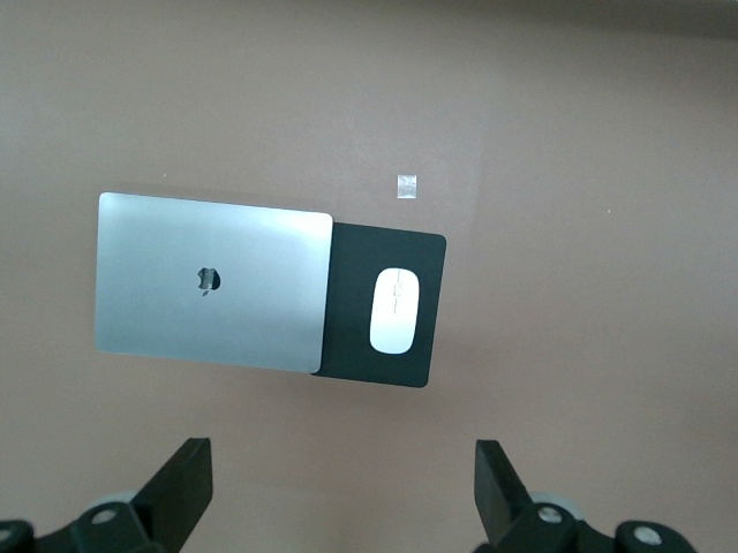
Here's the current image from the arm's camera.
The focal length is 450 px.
To push the laptop toward the mouse, should I put my hand on the right or left side of the laptop, as seen from the camera?
left
After a pan to centre the laptop that goes twice as far as needed, on which side of centre does the laptop end up, left or right?
right
